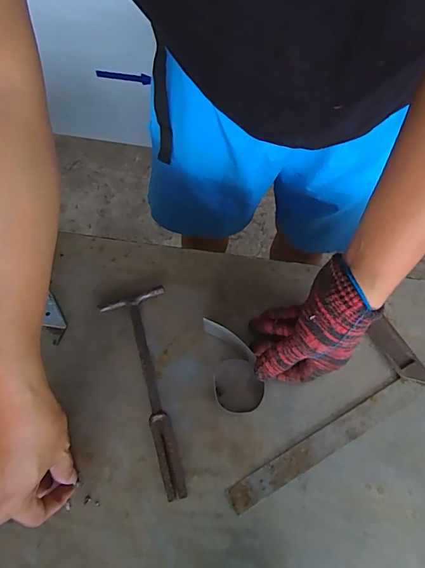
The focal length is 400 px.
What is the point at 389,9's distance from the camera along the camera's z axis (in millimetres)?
240

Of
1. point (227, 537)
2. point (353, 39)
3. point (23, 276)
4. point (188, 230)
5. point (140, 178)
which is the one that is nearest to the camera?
point (353, 39)

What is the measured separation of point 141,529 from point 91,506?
0.182 feet

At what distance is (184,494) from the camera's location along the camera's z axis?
15.83 inches

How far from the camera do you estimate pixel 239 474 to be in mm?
415

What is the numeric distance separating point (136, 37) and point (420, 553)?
1.205 m

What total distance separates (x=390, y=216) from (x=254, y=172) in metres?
0.279

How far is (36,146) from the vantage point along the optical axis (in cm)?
30.4

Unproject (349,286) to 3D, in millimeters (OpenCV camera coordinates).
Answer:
(120, 3, 353)

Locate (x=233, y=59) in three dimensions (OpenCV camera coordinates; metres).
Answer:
(0.015, -0.166, 0.299)

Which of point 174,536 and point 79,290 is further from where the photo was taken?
point 79,290

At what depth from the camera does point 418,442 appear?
16.73 inches

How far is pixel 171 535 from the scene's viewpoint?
39.6cm

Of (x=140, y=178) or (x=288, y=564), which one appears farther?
(x=140, y=178)

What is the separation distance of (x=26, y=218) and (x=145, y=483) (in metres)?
0.285

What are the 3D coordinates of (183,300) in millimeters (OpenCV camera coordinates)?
(-35, 20, 485)

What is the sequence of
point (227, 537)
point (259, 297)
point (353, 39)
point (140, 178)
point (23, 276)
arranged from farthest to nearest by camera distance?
point (140, 178) → point (259, 297) → point (227, 537) → point (23, 276) → point (353, 39)

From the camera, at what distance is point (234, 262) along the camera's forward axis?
50.4cm

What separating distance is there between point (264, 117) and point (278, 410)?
29.8 centimetres

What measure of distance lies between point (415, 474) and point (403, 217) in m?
0.271

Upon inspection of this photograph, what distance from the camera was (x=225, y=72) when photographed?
1.065 ft

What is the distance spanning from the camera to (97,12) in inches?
37.14

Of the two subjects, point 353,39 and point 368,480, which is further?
point 368,480
